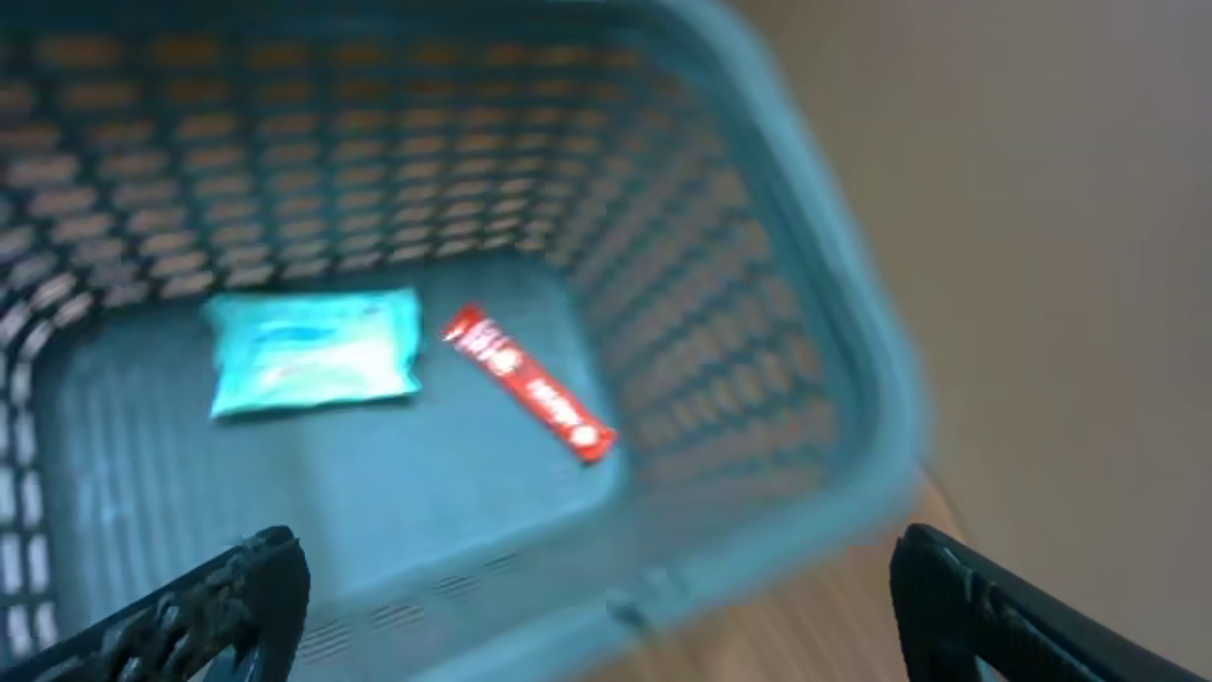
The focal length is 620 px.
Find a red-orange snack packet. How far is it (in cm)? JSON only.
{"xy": [474, 332], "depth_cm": 48.2}
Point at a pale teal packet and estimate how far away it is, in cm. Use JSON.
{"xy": [313, 349], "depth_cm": 41.3}
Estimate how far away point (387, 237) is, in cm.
43.5
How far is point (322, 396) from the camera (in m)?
0.41
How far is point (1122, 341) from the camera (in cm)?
45.6
